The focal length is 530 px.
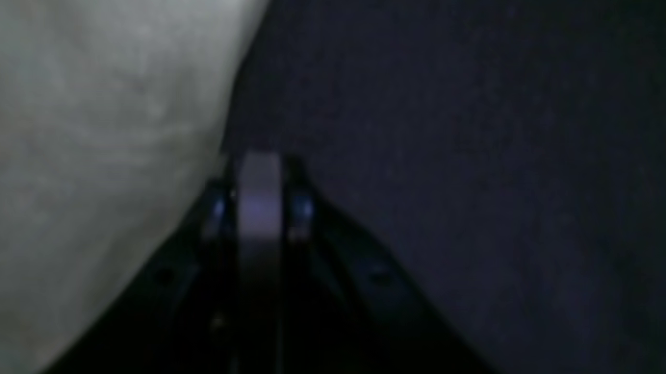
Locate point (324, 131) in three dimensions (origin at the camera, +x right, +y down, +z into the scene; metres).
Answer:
(-0.004, -0.020, 0.196)

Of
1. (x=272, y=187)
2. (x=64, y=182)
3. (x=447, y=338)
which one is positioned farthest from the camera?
(x=64, y=182)

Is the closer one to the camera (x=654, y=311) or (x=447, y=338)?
(x=447, y=338)

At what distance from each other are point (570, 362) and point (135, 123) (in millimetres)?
184

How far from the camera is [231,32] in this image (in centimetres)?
18.2

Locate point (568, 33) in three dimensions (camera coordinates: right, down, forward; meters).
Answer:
(0.082, -0.053, 0.203)

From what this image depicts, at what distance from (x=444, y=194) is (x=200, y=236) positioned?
13.0 cm

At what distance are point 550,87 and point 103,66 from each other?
0.518 ft

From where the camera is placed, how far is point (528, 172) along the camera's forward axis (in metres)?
0.20

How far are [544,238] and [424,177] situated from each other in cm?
5.0

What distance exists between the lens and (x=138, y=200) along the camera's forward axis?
18.0 cm

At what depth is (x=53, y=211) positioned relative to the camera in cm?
17.6

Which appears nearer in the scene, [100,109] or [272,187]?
[272,187]

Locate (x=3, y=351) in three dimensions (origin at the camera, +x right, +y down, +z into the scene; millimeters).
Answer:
(-121, 60, 175)

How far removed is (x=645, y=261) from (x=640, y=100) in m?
0.06

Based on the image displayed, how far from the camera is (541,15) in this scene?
20.2 centimetres

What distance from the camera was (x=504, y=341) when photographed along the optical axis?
204 mm

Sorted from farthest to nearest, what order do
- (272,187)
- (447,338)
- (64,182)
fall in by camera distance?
(64,182) → (272,187) → (447,338)

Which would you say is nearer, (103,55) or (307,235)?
(307,235)

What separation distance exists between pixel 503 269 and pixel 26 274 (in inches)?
6.88

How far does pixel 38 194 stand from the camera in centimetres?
17.6

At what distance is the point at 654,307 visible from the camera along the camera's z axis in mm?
209

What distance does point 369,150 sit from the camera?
0.648 feet
